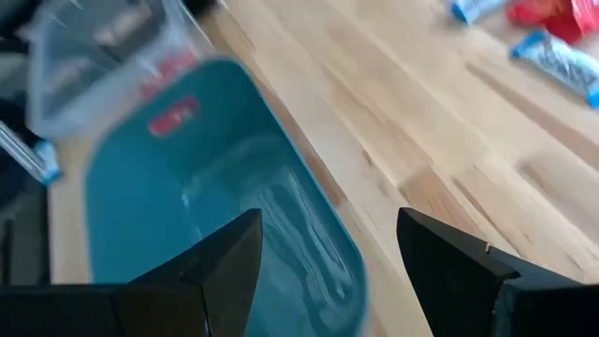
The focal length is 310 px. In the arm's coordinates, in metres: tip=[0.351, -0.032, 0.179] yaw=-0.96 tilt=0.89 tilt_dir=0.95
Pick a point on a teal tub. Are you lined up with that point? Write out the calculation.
Teal tub: pixel (198, 162)
Going straight down, the gripper lands at: (400, 279)
Gap right in the picture ≈ -0.216 m
Gap up in the picture ≈ 0.141 m
Picture right, in the arm's axes = (cos(yaw), sin(yaw)) = (cos(-0.96), sin(-0.96)) = (0.574, -0.819)
Picture up, in the arm's axes = (-sin(yaw), cos(yaw)) = (0.819, 0.574)
Move = gap right · picture right + gap up · picture up = -0.216 · (0.574, -0.819) + 0.141 · (0.819, 0.574) = (-0.009, 0.258) m
Target = tip + move = (0.351, -0.032) + (-0.009, 0.258) = (0.342, 0.226) m
Length of the move = √((-0.009)² + 0.258²) = 0.258 m
Lined up (within 0.02 m)? 0.258 ≥ 0.02, so no
